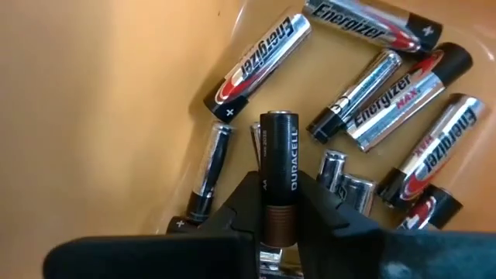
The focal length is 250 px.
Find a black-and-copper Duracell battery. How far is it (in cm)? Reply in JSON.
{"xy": [277, 120], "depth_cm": 8.3}
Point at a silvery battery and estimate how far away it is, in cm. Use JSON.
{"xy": [426, 80], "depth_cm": 9.5}
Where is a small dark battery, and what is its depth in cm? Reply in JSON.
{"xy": [438, 206], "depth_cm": 9.8}
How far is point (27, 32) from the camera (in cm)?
10.8
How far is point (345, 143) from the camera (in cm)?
10.6
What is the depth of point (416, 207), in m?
0.101
